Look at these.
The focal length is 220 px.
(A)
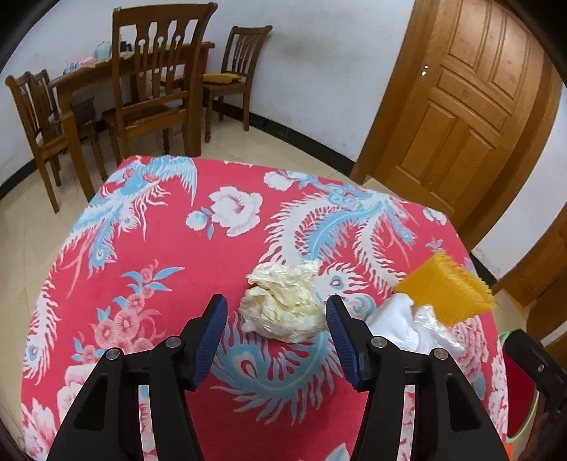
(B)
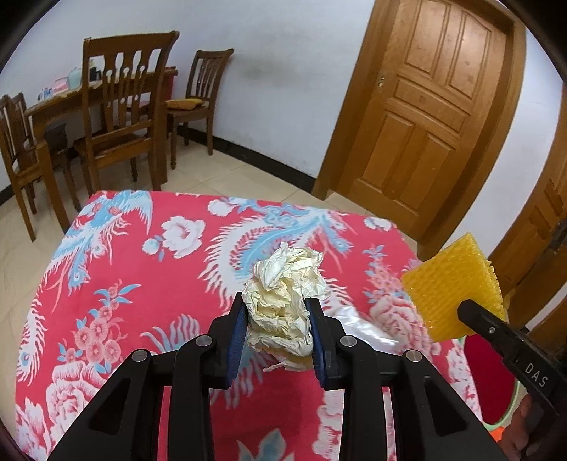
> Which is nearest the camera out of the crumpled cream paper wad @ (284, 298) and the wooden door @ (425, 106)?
the crumpled cream paper wad
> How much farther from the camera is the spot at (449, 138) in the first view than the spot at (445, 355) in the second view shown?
0.746 metres
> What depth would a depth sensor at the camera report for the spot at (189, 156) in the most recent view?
1.598 metres
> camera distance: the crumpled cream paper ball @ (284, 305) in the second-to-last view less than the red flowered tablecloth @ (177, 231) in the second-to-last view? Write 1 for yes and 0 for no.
1
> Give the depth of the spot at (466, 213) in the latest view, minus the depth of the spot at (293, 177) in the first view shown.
0.670 metres
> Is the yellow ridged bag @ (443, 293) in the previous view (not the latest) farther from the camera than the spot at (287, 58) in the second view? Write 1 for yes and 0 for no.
0
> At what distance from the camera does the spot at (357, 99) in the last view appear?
1.018 metres
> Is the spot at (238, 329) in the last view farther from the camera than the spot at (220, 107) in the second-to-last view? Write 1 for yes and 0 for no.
0
